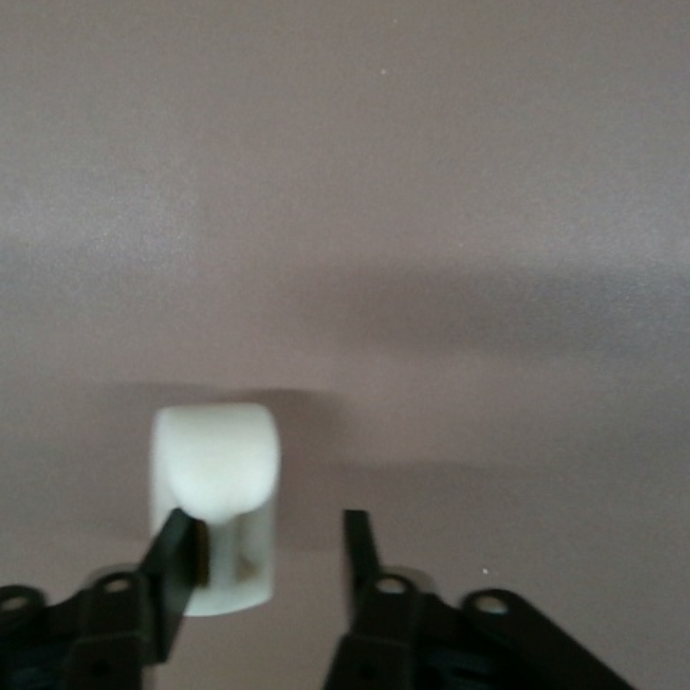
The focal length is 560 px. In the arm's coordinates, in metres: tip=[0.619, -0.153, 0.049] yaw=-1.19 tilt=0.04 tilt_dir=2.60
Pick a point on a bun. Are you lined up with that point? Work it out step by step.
Bun: at (214, 460)
Going straight down, the gripper lands at: (267, 561)
Error right in the picture ≈ -0.011 m
Error up in the picture ≈ 0.035 m
Picture right, in the arm's axes = (cos(yaw), sin(yaw)) = (cos(-1.19), sin(-1.19)) = (0.372, -0.928)
Picture up, in the arm's axes = (-sin(yaw), cos(yaw)) = (0.928, 0.372)
Move = error right × picture right + error up × picture up = -0.011 × (0.372, -0.928) + 0.035 × (0.928, 0.372) = (0.028, 0.023) m
Goal = tip + move = (0.619, -0.153) + (0.028, 0.023) = (0.647, -0.130) m
Distance to move = √(0.028² + 0.023²) = 0.036 m
Lined up (within 0.02 m)? 0.036 ≥ 0.02, so no
